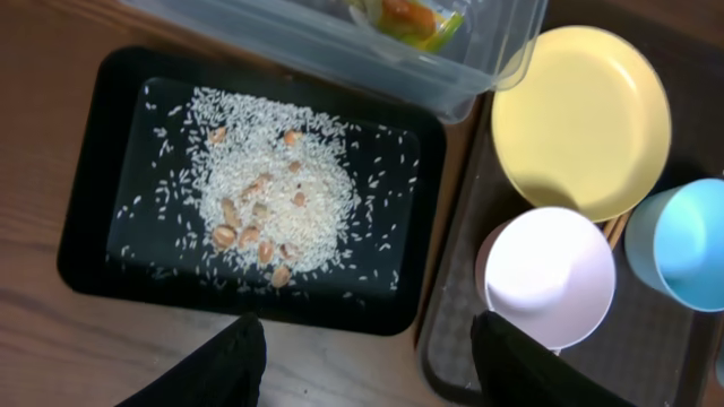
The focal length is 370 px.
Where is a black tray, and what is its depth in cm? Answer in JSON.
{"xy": [345, 303], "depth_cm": 32.6}
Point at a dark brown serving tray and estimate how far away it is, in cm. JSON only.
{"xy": [645, 355], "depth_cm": 36.8}
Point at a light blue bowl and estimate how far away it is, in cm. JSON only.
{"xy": [674, 231], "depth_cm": 37.2}
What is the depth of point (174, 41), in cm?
31.1
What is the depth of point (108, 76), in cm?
27.1
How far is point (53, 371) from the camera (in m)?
0.295
